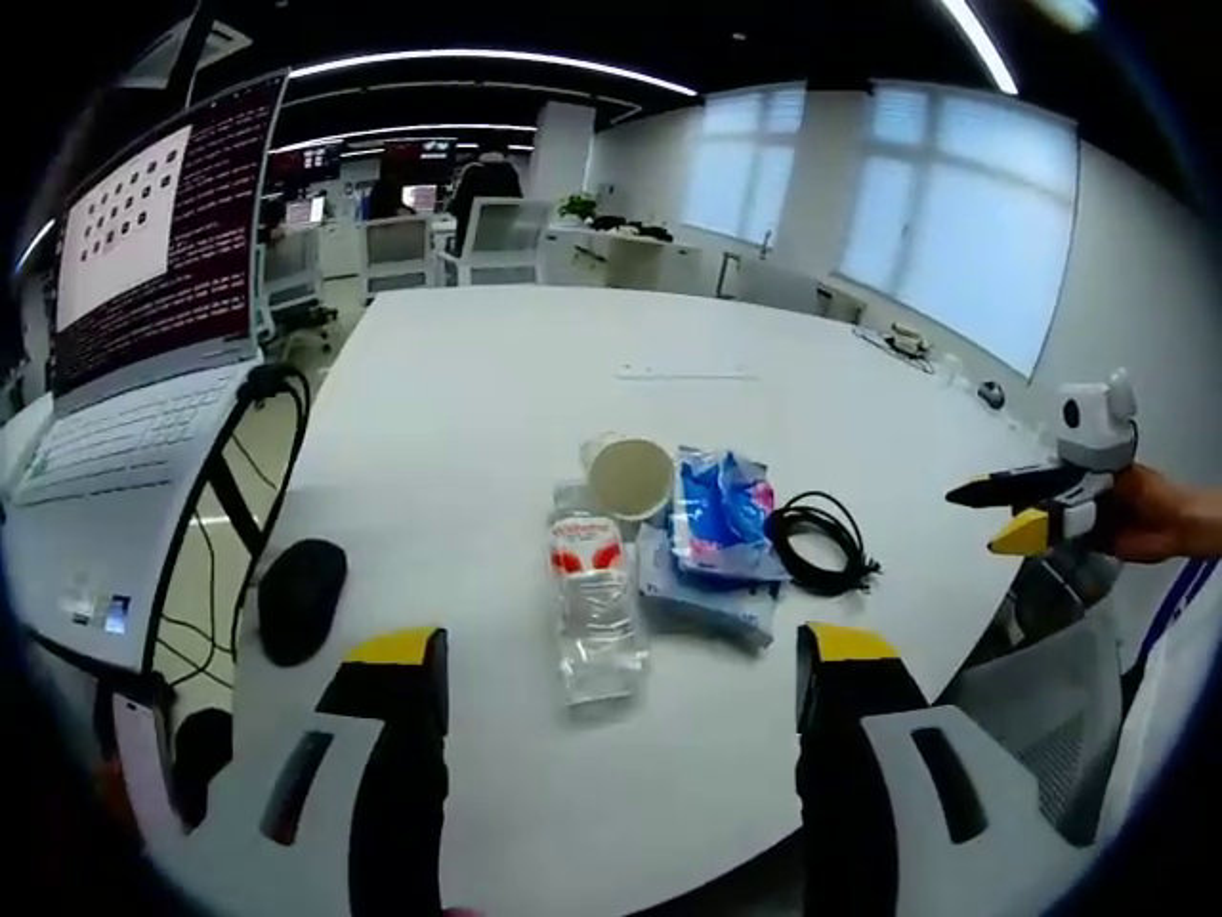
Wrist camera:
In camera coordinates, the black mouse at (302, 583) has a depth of 20.5 cm.
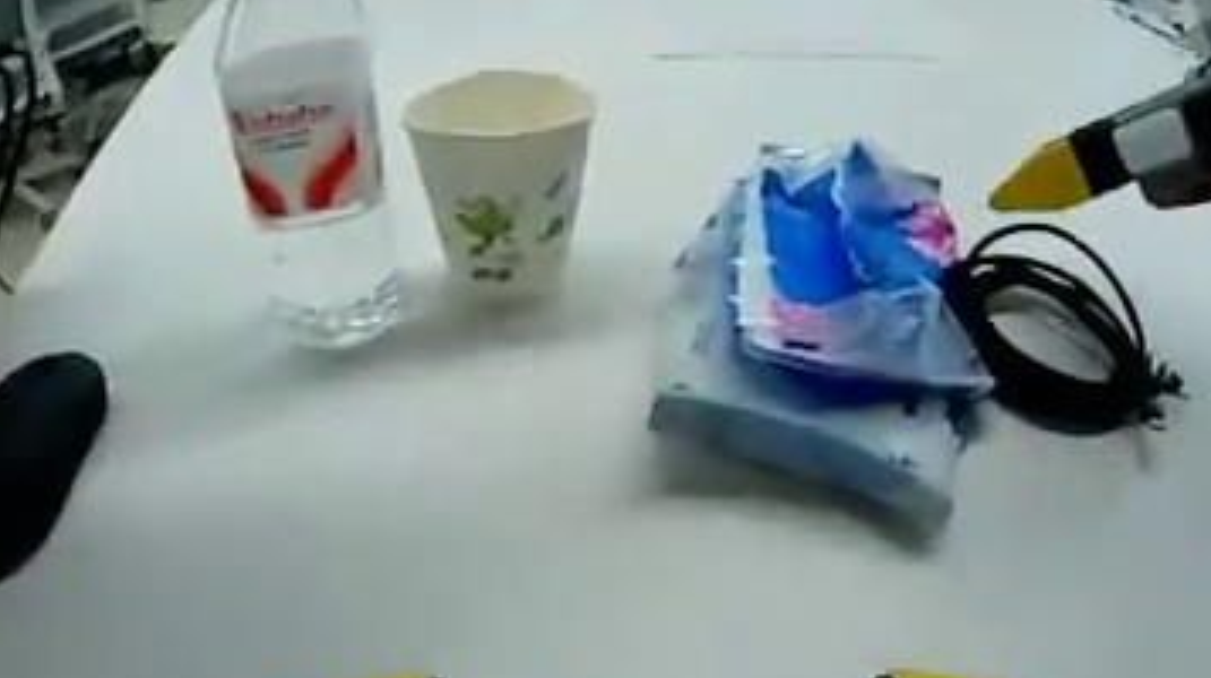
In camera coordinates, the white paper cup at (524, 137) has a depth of 23.3 cm.
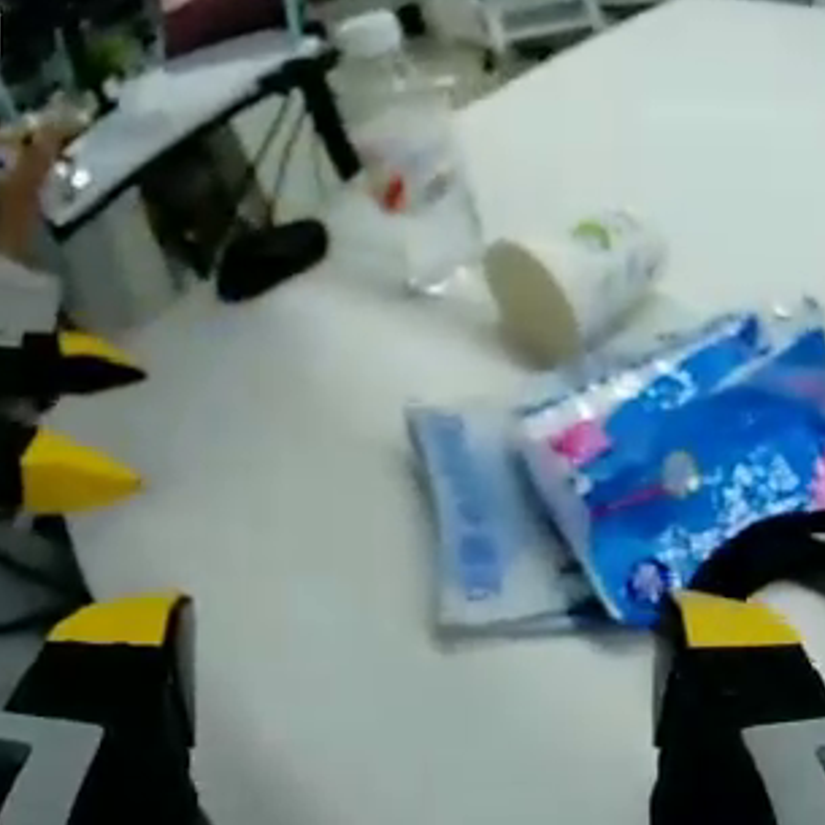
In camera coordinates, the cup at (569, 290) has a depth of 25.2 cm.
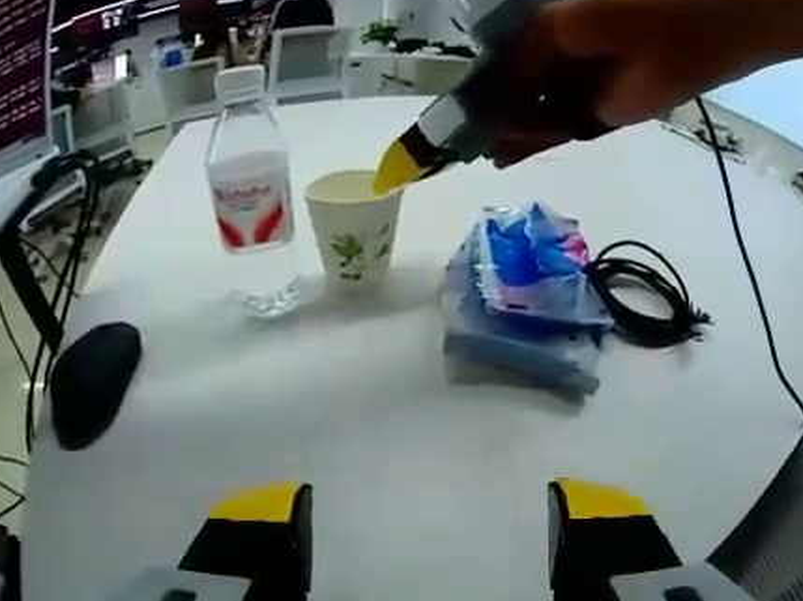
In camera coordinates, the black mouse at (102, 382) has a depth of 19.0 cm.
